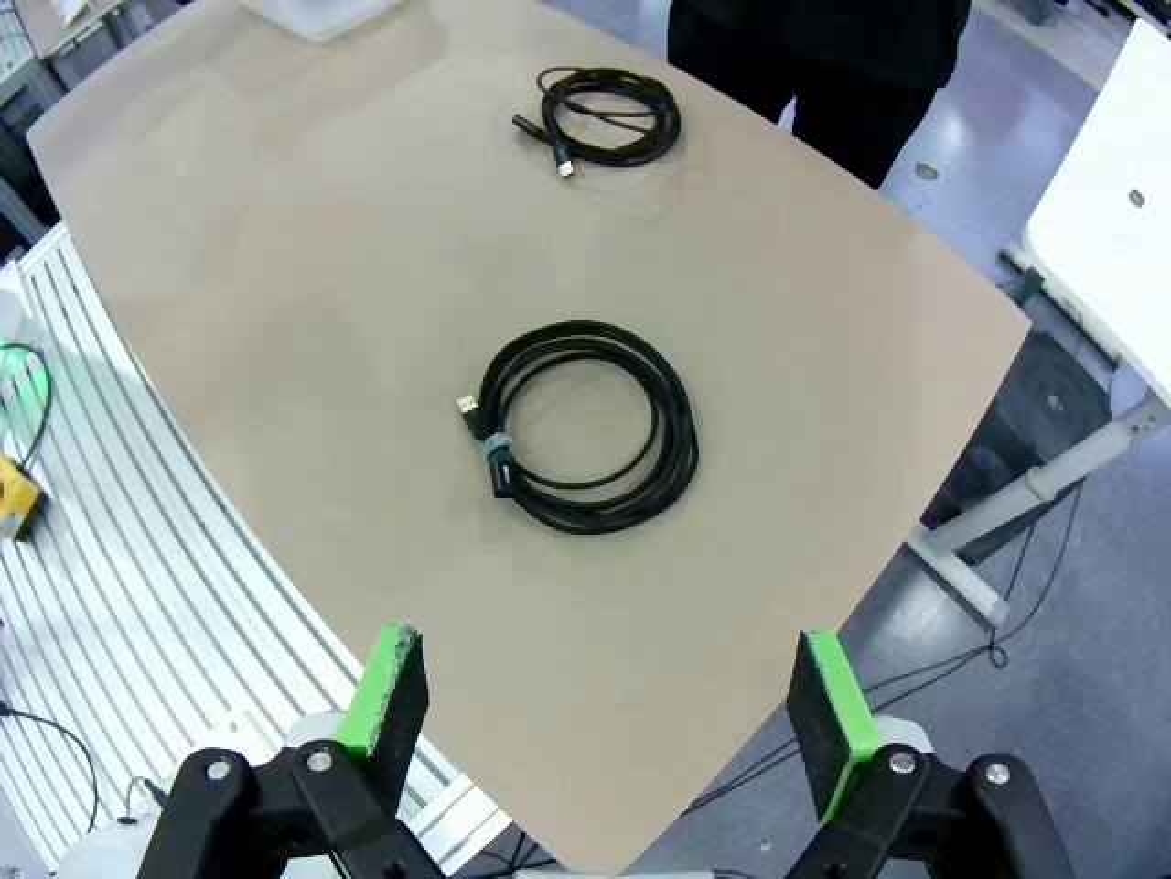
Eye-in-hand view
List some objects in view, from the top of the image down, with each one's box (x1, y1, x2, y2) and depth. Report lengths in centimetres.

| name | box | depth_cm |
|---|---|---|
| coiled black cable | [512, 68, 682, 178] | 56.9 |
| white table | [0, 225, 509, 874] | 55.8 |
| coiled black cable | [457, 320, 699, 535] | 45.8 |

